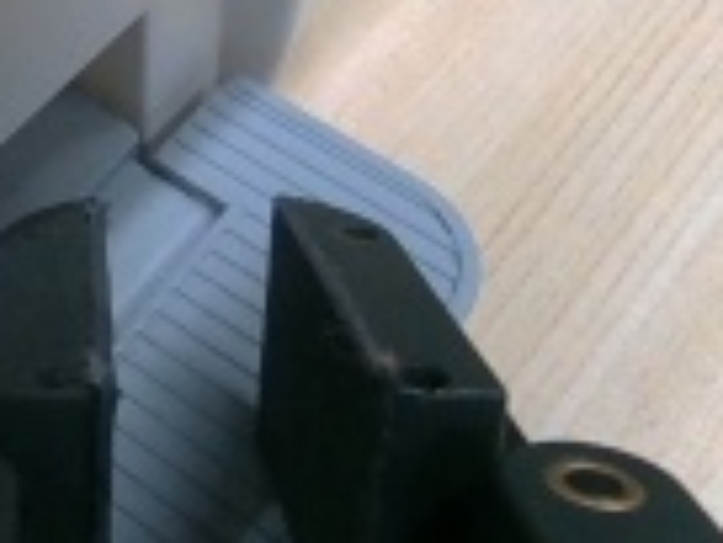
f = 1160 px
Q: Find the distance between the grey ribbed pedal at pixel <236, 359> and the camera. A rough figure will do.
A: 11 cm.
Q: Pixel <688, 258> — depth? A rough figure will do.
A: 14 cm.
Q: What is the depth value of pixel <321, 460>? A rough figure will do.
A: 8 cm.
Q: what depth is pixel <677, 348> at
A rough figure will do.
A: 14 cm.
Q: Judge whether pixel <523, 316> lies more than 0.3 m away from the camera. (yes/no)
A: No.
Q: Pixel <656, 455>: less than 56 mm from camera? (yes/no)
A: No.
